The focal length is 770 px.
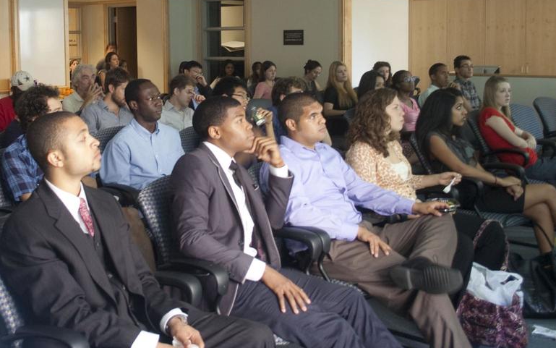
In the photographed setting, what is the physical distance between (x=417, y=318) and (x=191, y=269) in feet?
3.18

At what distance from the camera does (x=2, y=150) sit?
12.3ft

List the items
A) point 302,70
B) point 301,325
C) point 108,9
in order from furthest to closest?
point 108,9 → point 302,70 → point 301,325

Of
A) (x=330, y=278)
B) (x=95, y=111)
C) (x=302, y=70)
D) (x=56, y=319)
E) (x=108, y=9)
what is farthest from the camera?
(x=108, y=9)

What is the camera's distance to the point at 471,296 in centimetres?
367

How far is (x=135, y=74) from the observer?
1553cm

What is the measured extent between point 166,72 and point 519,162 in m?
8.67

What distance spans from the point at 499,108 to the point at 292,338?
11.9 feet

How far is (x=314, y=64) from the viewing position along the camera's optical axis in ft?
35.9

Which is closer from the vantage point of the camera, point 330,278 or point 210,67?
point 330,278

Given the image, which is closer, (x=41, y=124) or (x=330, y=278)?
(x=41, y=124)

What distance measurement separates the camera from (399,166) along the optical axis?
4224 millimetres

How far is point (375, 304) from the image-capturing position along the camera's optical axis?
4339 mm

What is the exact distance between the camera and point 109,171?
13.8ft

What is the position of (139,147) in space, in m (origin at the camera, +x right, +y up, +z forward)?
(-0.77, 0.14, 4.27)

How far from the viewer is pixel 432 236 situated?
11.6ft

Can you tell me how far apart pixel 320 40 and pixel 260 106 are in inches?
244

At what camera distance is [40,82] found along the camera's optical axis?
9.96 meters

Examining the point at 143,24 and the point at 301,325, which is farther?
the point at 143,24

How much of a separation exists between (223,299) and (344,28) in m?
9.63

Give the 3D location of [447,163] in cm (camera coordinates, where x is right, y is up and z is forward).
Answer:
(103, 7, 470)

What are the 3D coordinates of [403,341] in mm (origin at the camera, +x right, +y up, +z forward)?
(608, -812, 3743)

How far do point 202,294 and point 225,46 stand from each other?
11384 mm
